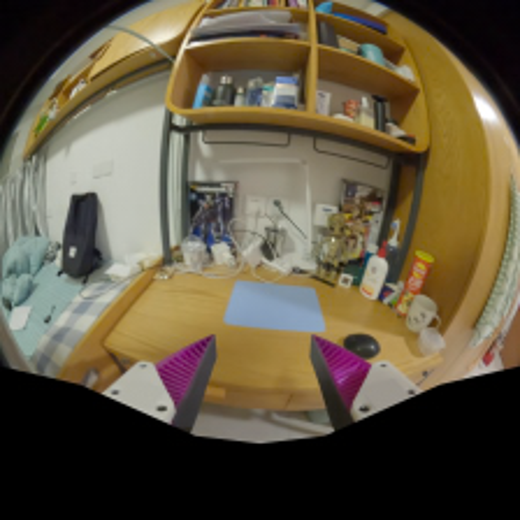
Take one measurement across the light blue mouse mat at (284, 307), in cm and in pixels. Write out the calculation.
True size ≈ 27.5 cm
Endpoints: (227, 302), (322, 311)
Size in pixels = √((322 − 227)² + (311 − 302)²) = 95 px
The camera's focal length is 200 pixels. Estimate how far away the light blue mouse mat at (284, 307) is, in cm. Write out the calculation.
Distance = focal length × true size / size in pixels = 200 × 27.5 / 95 = 57.9 cm
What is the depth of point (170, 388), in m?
0.08
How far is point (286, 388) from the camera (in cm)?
33.3
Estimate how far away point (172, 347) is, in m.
0.40
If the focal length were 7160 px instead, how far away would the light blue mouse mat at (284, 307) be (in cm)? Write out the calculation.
Distance = focal length × true size / size in pixels = 7160 × 27.5 / 95 = 2072.6 cm
